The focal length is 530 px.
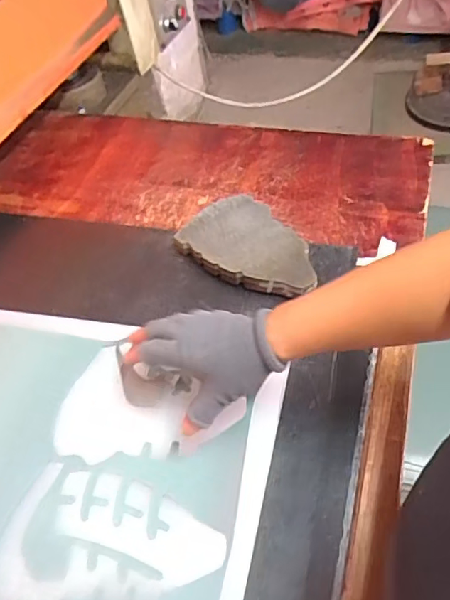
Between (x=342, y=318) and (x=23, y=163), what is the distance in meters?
0.660

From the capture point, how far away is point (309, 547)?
17.66 inches

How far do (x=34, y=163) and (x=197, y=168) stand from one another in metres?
0.267

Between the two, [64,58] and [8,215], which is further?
[64,58]

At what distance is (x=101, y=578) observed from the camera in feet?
1.387

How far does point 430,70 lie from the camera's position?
205.5cm

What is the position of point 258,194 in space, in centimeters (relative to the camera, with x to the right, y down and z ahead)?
(4.8, -14.8, 74.3)

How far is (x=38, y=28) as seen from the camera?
0.833 m

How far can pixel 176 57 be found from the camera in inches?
83.86

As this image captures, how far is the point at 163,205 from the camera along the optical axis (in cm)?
75.7

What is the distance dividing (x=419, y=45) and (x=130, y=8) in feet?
6.037

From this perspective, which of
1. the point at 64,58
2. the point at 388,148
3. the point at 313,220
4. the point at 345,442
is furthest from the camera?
the point at 64,58

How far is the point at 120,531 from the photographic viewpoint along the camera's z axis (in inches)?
17.44

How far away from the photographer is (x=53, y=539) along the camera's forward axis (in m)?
0.447

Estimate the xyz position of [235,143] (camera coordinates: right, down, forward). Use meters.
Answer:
(0.018, -0.244, 0.829)

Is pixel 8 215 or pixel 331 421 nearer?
pixel 331 421

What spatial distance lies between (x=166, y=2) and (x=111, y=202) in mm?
602

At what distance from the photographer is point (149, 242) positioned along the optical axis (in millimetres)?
717

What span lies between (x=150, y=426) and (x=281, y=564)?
16.5cm

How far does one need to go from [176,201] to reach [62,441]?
1.263 feet

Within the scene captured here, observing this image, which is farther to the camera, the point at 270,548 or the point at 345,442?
the point at 345,442

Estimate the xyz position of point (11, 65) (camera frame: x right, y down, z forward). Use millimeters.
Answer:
(-310, -344, 800)

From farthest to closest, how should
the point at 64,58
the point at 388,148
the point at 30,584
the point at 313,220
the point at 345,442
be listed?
1. the point at 64,58
2. the point at 388,148
3. the point at 313,220
4. the point at 345,442
5. the point at 30,584
